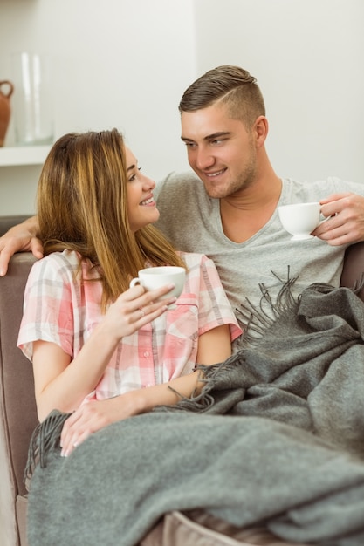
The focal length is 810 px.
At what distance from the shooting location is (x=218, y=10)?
8.39 feet

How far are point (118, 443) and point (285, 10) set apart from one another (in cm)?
182

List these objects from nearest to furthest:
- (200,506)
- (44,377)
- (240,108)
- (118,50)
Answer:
(200,506) < (44,377) < (240,108) < (118,50)

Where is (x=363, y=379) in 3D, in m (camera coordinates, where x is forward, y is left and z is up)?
(1.53, -0.34, -0.20)

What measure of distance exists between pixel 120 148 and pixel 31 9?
1.04 meters

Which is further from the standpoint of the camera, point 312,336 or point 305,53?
point 305,53

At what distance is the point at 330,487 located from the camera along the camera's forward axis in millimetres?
1075

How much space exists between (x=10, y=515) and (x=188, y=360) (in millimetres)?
496

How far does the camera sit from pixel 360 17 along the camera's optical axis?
109 inches

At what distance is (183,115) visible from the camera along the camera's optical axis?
6.59 feet

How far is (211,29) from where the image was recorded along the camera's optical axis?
256 centimetres

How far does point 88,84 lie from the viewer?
2.58 meters

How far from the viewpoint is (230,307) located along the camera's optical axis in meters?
1.81

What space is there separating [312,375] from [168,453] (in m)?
0.46

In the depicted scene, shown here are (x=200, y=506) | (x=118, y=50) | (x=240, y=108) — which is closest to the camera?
(x=200, y=506)

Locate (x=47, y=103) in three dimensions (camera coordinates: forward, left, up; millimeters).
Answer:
(2457, 409, 516)

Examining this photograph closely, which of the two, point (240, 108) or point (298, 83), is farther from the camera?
point (298, 83)

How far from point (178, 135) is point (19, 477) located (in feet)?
4.35

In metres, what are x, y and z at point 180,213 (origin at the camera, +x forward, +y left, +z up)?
(2.05, 0.00, 0.15)

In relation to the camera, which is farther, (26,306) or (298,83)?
(298,83)

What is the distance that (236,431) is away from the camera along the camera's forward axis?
122 centimetres

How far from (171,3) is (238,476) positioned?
6.01ft

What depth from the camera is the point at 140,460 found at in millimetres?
1265
